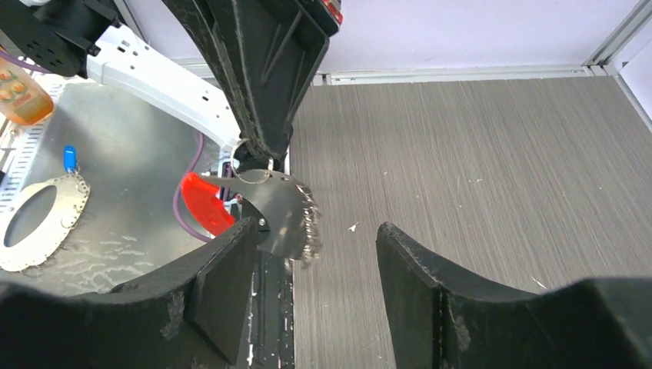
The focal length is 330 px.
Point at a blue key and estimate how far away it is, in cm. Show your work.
Position in the image: (68, 150)
Edges: (70, 145), (70, 172)
Apparent size = 172 − 145 = 27 px
Actual size ≈ 4.7 cm
Distance from the camera = focal length × actual size / apparent size = 330 × 4.7 / 27 = 57.4 cm
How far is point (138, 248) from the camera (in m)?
0.518
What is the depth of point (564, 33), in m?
0.719
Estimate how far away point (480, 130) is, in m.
0.639
